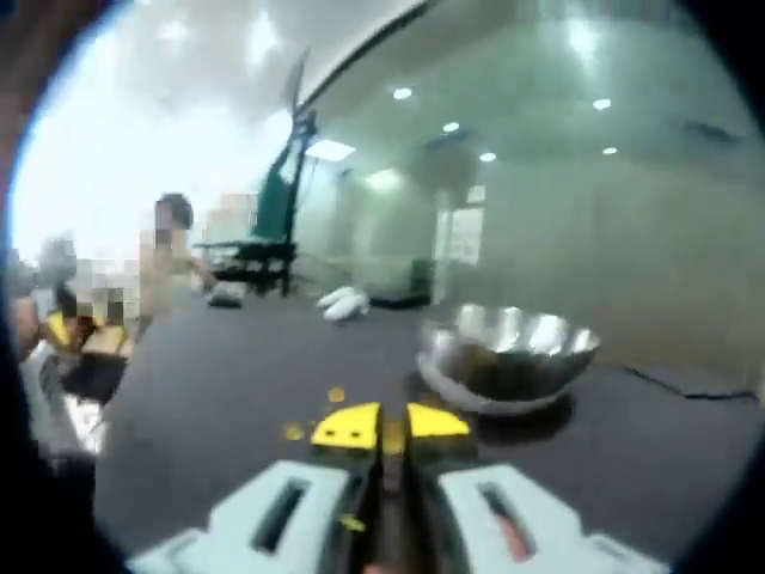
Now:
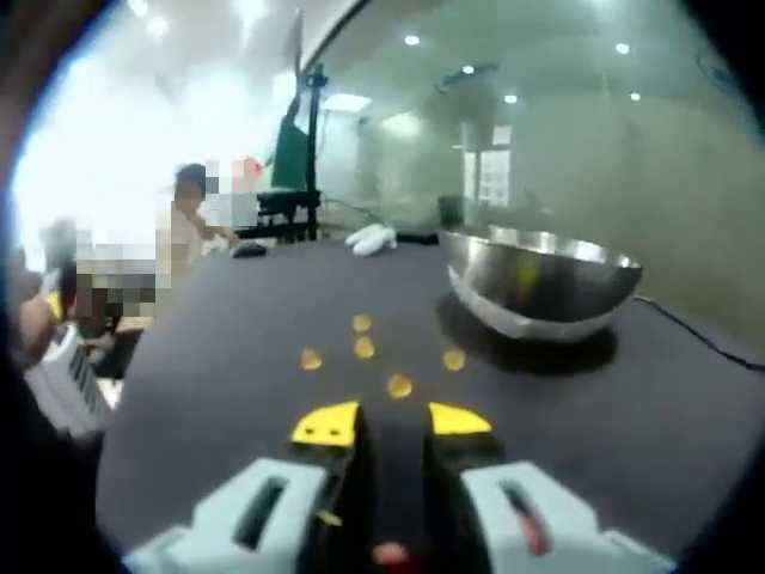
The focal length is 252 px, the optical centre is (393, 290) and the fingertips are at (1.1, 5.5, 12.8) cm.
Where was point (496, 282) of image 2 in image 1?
[460, 367]
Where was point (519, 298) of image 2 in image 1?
[479, 381]
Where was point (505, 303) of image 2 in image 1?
[467, 384]
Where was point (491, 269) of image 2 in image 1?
[456, 356]
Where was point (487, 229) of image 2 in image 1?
[455, 308]
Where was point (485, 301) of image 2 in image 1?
[450, 382]
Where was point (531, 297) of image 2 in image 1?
[490, 380]
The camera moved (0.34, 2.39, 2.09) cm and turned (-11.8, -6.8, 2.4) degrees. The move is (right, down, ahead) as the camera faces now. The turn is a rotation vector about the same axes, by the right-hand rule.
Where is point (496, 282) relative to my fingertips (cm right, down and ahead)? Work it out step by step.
In image 1: (460, 367)
Lens distortion: too large to triangulate
Depth by eye ≈ 15.3 cm
Right of the camera ≈ 6.6 cm
Down from the camera ≈ -0.5 cm
From the fingertips = (right, down, depth) - fingertips = (6.6, -0.5, 15.3) - (1.1, 5.5, 12.8) = (5.5, -6.0, 2.5) cm
If I closed now, would that point be between the fingertips? no
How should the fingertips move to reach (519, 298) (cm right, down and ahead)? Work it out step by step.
In image 1: (479, 381)
Lens distortion: too large to triangulate
Depth by eye ≈ 14.6 cm
Right of the camera ≈ 8.0 cm
Down from the camera ≈ 0.5 cm
From the fingertips = (right, down, depth) - fingertips = (8.0, 0.5, 14.6) - (1.1, 5.5, 12.8) = (6.9, -5.0, 1.8) cm
If I closed now, would that point be between the fingertips? no
